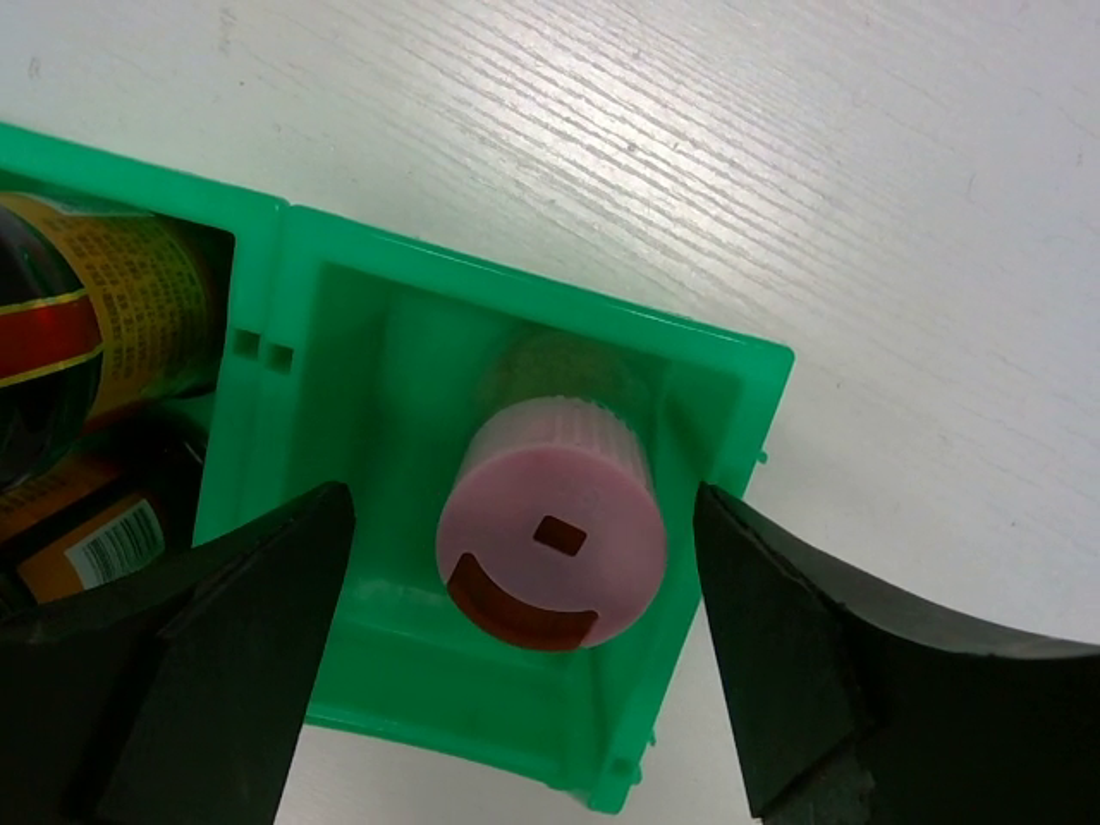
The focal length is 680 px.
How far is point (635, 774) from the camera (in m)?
0.189
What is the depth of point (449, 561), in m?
0.135
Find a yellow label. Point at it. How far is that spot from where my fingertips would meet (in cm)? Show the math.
Where the fingertips would meet: at (521, 497), depth ≈ 14.9 cm
Yellow label: at (146, 284), depth ≈ 15.6 cm
Ahead = object depth - fingertip depth = 15.6 - 14.9 = 0.7 cm
Right of the fingertips ≈ -8.8 cm
Down from the fingertips ≈ -4.9 cm
Distance = sqrt(ahead^2 + right^2 + down^2) = sqrt(0.7^2 + (-8.8)^2 + (-4.9)^2) = 10.1 cm
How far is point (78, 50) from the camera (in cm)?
21.2
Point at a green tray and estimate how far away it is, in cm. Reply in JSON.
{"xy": [365, 330], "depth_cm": 19.9}
